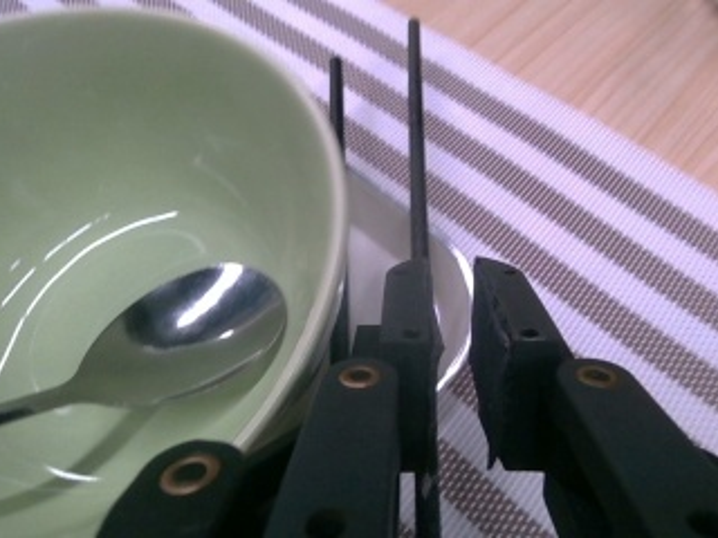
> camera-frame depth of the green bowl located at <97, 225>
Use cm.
15.0 centimetres
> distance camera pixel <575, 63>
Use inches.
7.6 inches
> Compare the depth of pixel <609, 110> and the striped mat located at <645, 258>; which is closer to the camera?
The striped mat located at <645, 258>
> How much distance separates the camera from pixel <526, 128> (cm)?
18.0 centimetres
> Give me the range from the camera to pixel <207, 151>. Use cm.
13.6 centimetres
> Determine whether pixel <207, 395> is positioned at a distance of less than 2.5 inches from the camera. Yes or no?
No
